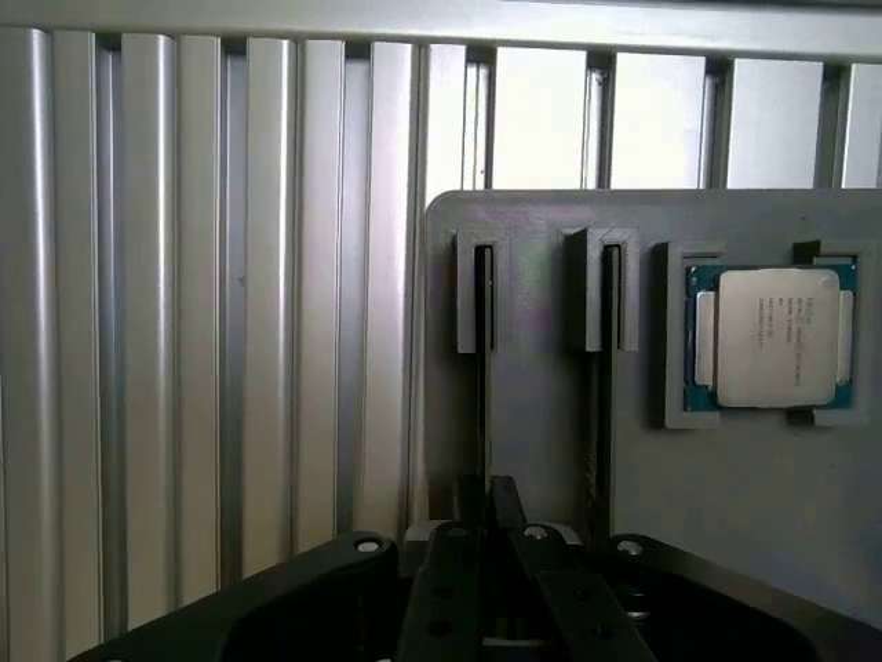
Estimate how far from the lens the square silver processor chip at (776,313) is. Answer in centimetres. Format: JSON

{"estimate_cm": 16.1}

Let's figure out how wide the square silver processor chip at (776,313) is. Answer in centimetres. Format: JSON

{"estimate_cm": 3.7}

